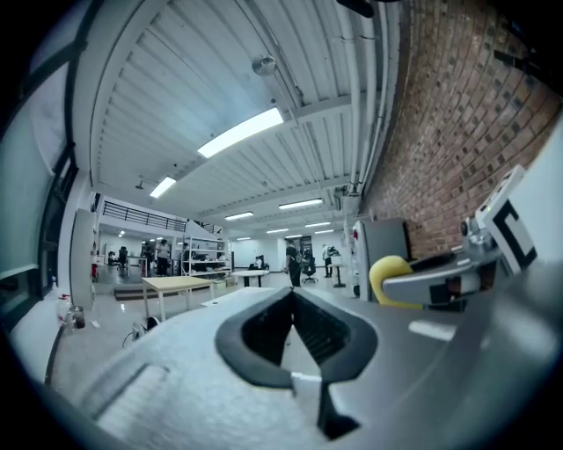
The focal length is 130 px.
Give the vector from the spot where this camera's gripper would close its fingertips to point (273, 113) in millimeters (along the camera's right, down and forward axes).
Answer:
(-122, -1054, 888)

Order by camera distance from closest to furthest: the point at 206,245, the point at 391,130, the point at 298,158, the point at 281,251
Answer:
the point at 391,130 → the point at 298,158 → the point at 206,245 → the point at 281,251

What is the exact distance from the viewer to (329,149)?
75.35 inches

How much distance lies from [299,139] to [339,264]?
129.91 inches

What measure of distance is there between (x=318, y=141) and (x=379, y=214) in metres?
1.652

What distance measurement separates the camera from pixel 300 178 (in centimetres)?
276.3

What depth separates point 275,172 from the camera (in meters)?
2.494

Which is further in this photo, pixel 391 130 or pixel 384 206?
pixel 384 206

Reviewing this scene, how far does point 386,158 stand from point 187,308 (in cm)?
414.3

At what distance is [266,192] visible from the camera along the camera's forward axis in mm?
3304

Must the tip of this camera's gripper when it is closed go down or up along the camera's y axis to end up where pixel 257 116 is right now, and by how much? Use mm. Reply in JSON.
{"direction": "up", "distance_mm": 1042}

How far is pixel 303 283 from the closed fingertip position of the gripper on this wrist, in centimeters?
472.5

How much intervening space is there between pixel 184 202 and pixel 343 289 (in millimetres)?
5162

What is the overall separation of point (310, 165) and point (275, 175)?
70.7 centimetres

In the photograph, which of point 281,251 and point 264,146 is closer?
point 264,146

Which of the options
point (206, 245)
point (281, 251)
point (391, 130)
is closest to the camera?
point (391, 130)

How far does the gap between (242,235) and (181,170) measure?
12.382 feet

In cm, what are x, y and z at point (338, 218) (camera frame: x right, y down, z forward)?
(198.7, -20.8, 482.7)

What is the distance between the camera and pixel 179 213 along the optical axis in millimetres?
3716

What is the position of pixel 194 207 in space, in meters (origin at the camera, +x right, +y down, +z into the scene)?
(-2.957, -0.524, 3.819)

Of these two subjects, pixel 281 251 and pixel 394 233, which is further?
pixel 281 251

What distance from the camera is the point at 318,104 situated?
1.122 metres

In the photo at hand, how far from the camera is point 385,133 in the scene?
1.198m

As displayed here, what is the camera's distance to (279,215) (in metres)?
4.808

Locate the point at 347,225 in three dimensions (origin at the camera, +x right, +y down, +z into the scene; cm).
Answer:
(126.3, 3.1, 255.3)

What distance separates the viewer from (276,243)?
18.417ft

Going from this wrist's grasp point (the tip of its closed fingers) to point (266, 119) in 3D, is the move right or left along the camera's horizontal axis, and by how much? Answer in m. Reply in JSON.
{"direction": "left", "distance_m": 0.192}
